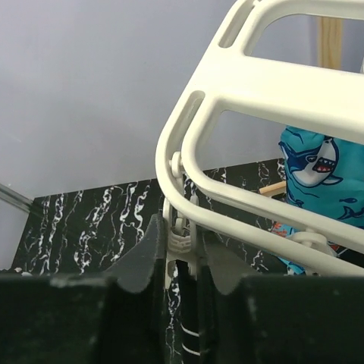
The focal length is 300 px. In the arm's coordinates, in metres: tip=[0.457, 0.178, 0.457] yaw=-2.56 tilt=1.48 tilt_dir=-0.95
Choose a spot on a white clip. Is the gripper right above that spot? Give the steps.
White clip: at (177, 231)
Where the gripper would land: (284, 336)
Offset right in the picture ≈ 0.004 m
Offset up in the picture ≈ -0.011 m, after correcting for the viewing angle (in raw pixels, the point is above the landing spot)
Picture right, in the arm's axes = (cos(yaw), sin(yaw)) = (cos(-2.56), sin(-2.56)) = (-0.836, -0.549)
Picture up, in the arm's axes = (-sin(yaw), cos(yaw)) = (0.549, -0.836)
Move = offset right · picture right + offset up · picture up = 0.004 · (-0.836, -0.549) + (-0.011) · (0.549, -0.836) = (-0.009, 0.007) m
Goal = tip + move = (0.457, 0.178) + (-0.009, 0.007) = (0.448, 0.185) m
Distance to move = √((-0.009)² + 0.007²) = 0.011 m
Lined up (within 0.02 m)? 0.011 < 0.02, so yes
